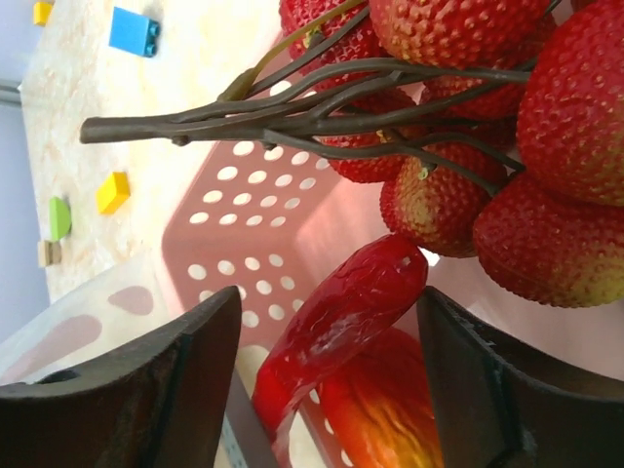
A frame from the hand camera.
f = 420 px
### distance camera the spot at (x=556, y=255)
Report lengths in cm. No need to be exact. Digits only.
9

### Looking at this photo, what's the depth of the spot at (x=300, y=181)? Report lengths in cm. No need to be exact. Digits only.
21

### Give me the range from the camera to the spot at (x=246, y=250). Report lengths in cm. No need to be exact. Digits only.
22

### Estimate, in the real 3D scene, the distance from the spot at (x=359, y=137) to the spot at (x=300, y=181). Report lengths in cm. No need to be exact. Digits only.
9

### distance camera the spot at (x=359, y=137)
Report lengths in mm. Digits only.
122

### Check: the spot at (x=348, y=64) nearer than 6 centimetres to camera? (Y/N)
N

